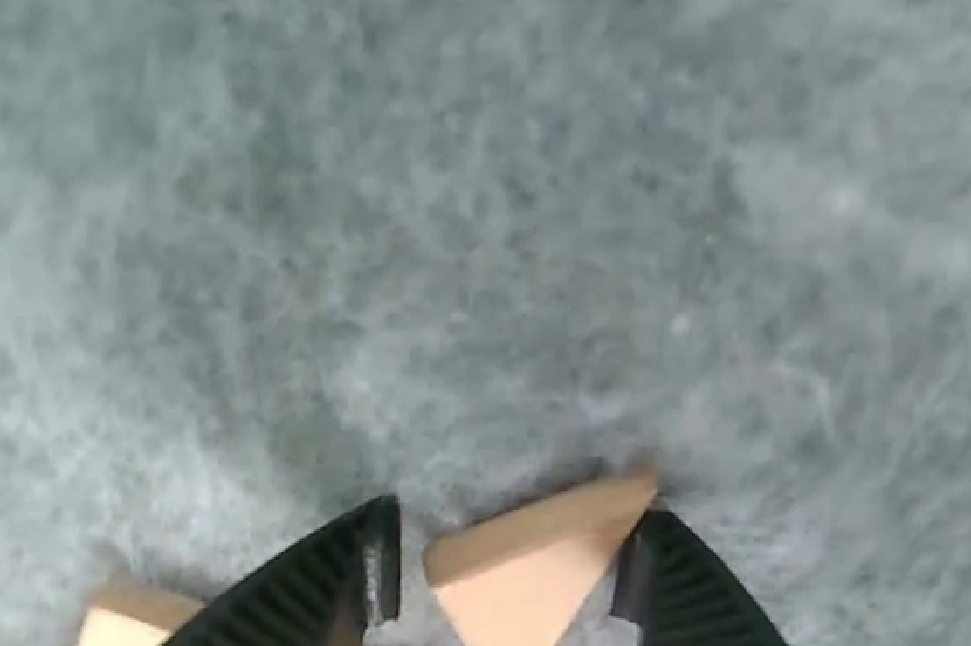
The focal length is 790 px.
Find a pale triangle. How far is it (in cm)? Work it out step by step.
Location: (524, 580)
Endpoints: (479, 524), (586, 597)
Span in pixels = √((586 − 479)² + (597 − 524)²) = 130 px
True span ≈ 1.8 cm
Distance = focal length × true span ÷ span in pixels = 790 × 1.8 ÷ 130 = 10.9 cm
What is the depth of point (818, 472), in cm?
11.1
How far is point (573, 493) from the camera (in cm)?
11.2
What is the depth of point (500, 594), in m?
0.11
